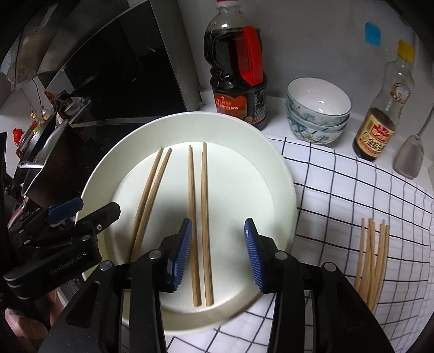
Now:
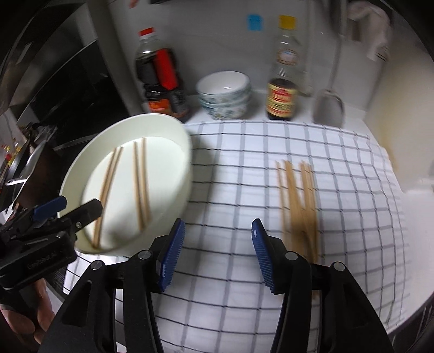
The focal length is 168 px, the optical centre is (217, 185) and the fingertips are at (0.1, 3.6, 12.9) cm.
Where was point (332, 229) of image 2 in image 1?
[385, 301]
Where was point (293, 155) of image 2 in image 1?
[375, 210]
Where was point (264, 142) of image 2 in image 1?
[353, 187]
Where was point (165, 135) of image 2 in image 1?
[239, 148]
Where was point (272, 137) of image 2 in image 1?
[360, 182]
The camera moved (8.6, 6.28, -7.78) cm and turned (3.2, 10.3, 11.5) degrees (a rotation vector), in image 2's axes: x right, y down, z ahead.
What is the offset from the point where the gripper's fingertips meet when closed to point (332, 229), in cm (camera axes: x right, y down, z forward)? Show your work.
In image 1: (385, 301)
Lens distortion: too large to triangulate
Depth ≈ 22.0 cm
Right of the camera ≈ 18.7 cm
Down from the camera ≈ 7.2 cm
From the fingertips = (right, down, depth) − fingertips = (18.7, 7.2, 22.0) − (0.1, 3.6, 12.9) = (18.6, 3.6, 9.1) cm
Between the fingers? no
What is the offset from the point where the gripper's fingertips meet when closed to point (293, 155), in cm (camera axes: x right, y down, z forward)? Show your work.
In image 1: (375, 210)
Lens distortion: too large to triangulate
Depth ≈ 30.7 cm
Right of the camera ≈ 15.0 cm
Down from the camera ≈ -6.0 cm
From the fingertips = (right, down, depth) − fingertips = (15.0, -6.0, 30.7) − (0.1, 3.6, 12.9) = (14.9, -9.6, 17.8) cm
Between the fingers? no
